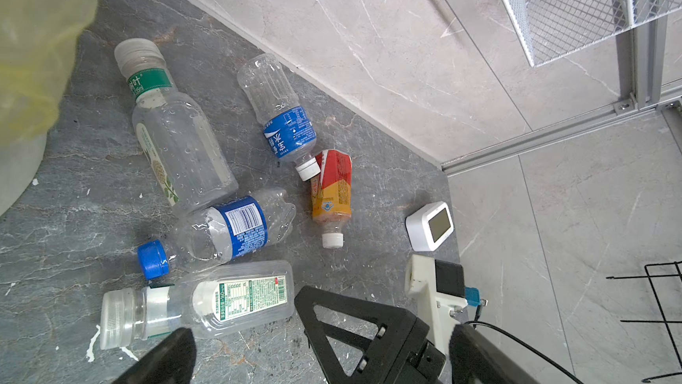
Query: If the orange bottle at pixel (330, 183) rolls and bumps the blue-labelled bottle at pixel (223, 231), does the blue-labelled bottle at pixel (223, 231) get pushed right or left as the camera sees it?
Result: left
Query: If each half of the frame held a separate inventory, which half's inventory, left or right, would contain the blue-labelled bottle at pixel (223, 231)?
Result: left
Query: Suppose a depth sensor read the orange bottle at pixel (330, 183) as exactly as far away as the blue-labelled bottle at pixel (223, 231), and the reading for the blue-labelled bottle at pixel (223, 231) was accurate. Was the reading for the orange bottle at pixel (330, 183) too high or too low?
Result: too low
